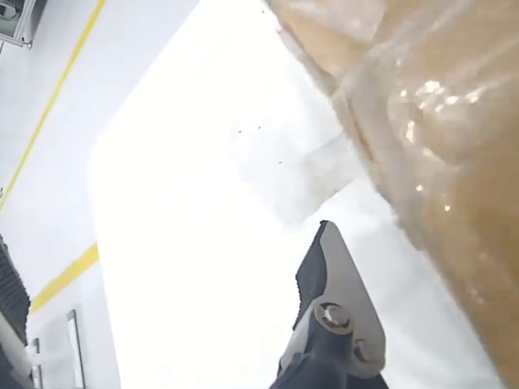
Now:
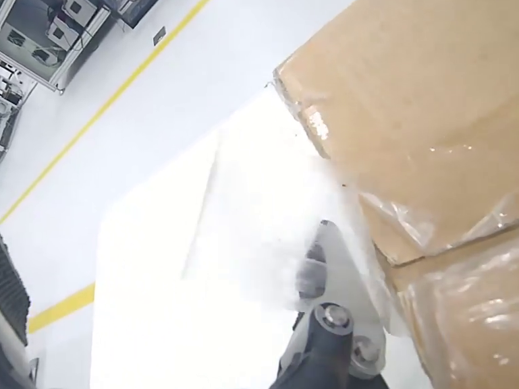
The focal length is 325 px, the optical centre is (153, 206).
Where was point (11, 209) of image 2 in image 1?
[13, 180]
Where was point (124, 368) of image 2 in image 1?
[135, 296]
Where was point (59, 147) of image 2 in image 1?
[42, 105]
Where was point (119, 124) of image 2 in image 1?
[95, 65]
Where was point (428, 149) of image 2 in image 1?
out of view
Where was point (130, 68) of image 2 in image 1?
[93, 0]
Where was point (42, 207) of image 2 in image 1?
[42, 170]
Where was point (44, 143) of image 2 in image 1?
[27, 104]
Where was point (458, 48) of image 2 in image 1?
out of view
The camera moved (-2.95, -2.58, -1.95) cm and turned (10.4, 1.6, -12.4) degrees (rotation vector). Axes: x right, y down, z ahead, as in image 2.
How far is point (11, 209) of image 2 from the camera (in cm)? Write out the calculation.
Match in image 1: (13, 180)
Lens distortion: small
Without the rotation = (13, 180) rotated by (-10.4, -1.6, 12.4) degrees = (6, 208)
Parallax in x = 6 - 11 = -5 px, too small to triangulate
Depth by eye ≈ 317.8 cm
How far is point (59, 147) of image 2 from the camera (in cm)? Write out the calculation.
Match in image 1: (42, 105)
Lens distortion: small
Without the rotation = (42, 105) rotated by (-10.4, -1.6, 12.4) degrees = (54, 145)
Parallax in x = 54 - 59 = -5 px, too small to triangulate
Depth by eye ≈ 278.8 cm
